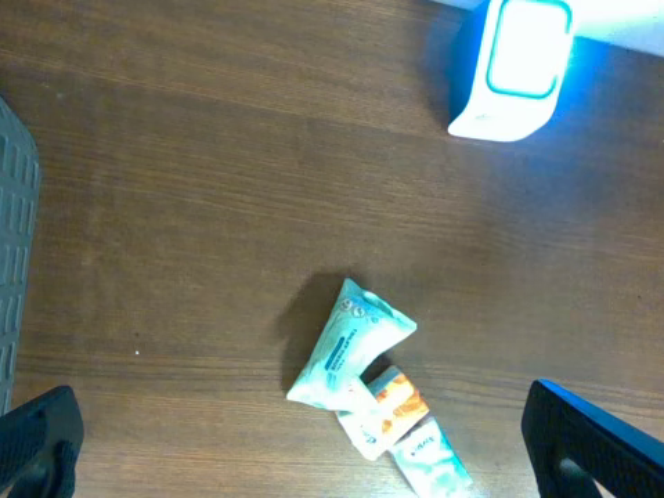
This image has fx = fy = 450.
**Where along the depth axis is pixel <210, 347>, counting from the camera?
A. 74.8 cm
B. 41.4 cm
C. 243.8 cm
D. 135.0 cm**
B.

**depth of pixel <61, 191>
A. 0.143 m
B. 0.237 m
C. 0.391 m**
C.

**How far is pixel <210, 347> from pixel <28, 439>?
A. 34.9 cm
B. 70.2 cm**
A.

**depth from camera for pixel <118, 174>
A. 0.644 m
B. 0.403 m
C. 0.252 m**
B.

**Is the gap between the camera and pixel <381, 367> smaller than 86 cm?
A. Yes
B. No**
A.

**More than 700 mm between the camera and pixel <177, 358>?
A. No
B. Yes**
A.

